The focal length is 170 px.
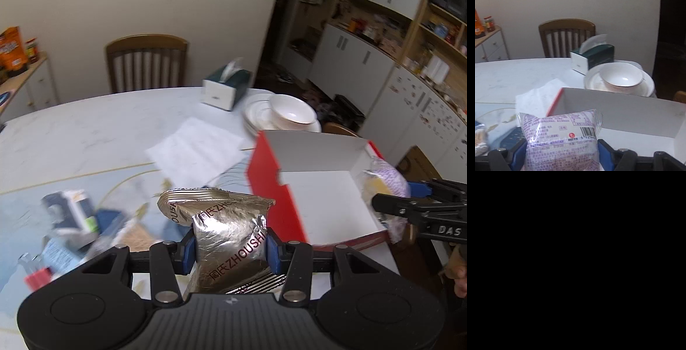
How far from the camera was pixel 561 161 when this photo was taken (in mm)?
113

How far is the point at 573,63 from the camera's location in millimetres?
616

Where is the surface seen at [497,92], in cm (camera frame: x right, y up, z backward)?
(-29.6, -1.9, -55.6)

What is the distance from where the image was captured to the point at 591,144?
0.123 metres

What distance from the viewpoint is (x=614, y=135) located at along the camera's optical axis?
14.87 inches

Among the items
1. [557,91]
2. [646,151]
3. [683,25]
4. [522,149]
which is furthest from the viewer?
[683,25]

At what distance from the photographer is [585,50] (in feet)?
1.895

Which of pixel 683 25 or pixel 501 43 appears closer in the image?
pixel 501 43

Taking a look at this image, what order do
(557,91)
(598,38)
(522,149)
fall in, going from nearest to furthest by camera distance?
(522,149) → (557,91) → (598,38)

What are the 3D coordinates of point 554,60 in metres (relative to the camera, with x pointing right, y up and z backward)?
(-0.108, 0.105, -0.708)

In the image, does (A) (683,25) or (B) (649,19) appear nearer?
(B) (649,19)

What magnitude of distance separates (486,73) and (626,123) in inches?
24.94

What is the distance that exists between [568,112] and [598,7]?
3.324 feet

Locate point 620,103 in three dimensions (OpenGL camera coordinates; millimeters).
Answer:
(84, -36, -345)

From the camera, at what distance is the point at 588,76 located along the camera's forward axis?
1.645 feet

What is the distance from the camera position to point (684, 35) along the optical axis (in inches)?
101.57

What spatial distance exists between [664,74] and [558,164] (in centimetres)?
215.7

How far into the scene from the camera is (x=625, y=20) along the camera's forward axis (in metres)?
1.195

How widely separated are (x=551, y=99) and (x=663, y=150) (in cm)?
33.9

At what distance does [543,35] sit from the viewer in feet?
4.212

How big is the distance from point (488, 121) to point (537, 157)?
405mm

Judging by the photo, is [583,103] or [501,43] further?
[501,43]
